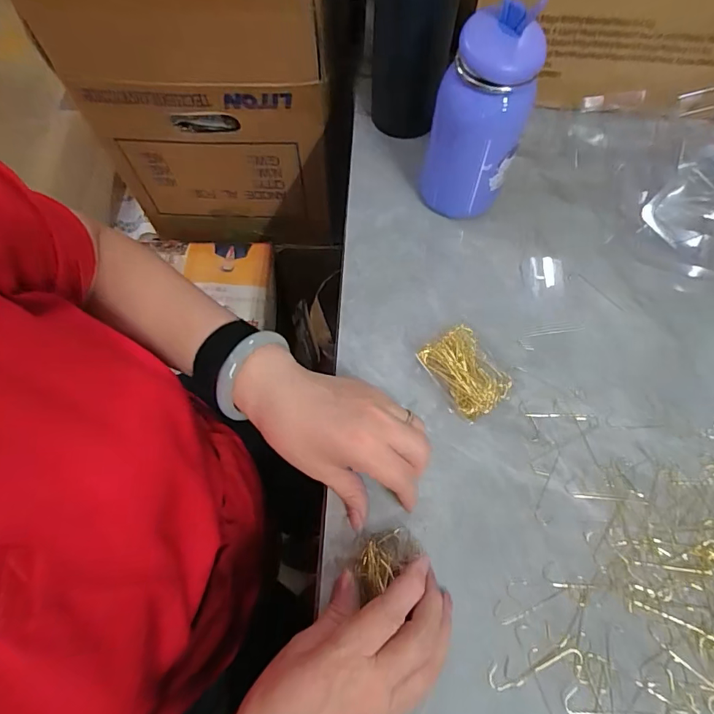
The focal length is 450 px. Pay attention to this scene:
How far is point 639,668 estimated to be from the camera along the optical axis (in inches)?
11.53

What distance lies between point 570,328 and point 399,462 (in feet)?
0.680

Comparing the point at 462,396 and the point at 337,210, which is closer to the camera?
the point at 462,396

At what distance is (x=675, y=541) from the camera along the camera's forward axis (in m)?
0.322

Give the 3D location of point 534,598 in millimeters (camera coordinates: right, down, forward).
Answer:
(122, 166, 307)

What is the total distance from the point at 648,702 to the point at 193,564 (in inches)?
12.12

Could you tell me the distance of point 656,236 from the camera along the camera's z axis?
1.365 ft

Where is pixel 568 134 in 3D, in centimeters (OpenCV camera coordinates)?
(22.3, -23.5, 47.3)

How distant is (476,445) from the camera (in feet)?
1.151

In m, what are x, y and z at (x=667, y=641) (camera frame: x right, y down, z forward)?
(0.206, 0.190, 0.299)

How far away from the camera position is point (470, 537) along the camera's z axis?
0.326 m

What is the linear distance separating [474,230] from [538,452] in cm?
21.4

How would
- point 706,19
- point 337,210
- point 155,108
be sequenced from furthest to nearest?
1. point 337,210
2. point 155,108
3. point 706,19

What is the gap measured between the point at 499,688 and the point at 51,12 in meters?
0.742

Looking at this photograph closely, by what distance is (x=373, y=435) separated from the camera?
0.927ft

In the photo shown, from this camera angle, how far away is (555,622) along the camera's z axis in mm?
302

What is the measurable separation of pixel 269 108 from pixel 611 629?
629mm

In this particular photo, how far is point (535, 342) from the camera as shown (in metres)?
0.384

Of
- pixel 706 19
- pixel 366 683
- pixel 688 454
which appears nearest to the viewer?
pixel 366 683

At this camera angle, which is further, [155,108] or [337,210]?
[337,210]

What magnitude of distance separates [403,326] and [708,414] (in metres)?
0.252

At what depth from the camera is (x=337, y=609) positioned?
0.956 feet

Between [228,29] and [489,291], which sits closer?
[489,291]
